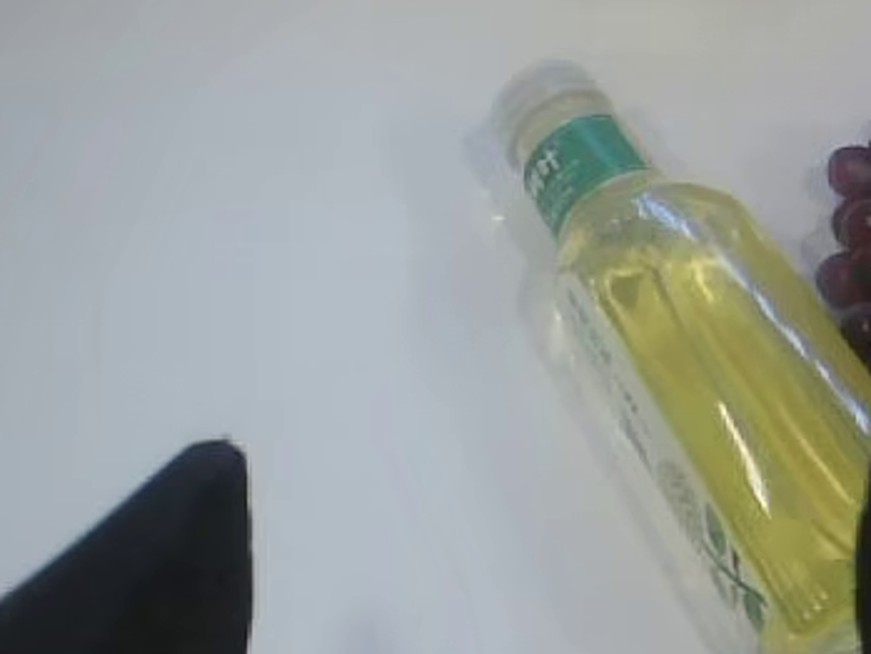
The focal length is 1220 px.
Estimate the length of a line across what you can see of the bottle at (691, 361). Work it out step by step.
True span ≈ 6.7 cm
Edge pixels: (612, 406), (814, 293)
Span in the image = √((814 − 612)² + (406 − 293)²) = 231 px
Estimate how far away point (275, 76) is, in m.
0.486
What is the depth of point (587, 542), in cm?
36.3
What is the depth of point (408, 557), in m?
0.363
